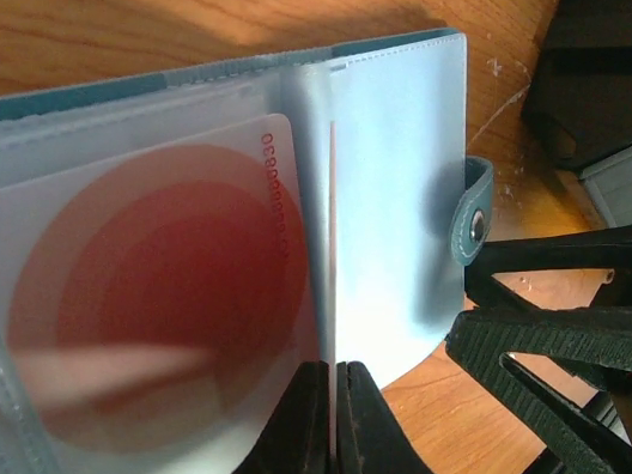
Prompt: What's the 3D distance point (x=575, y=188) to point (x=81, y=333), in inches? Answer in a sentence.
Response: The segment joining point (x=575, y=188) and point (x=81, y=333) has a length of 7.4 in.

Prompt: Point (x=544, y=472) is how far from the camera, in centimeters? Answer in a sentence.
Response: The distance between the lens and point (x=544, y=472) is 35.6 cm.

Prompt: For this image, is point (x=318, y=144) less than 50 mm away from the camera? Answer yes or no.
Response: No

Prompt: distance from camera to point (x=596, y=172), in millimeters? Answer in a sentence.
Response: The distance between the lens and point (x=596, y=172) is 171 mm.

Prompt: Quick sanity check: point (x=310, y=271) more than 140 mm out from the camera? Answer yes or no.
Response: No

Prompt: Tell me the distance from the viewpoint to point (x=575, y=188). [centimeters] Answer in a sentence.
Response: Point (x=575, y=188) appears at a camera distance of 18.8 cm.

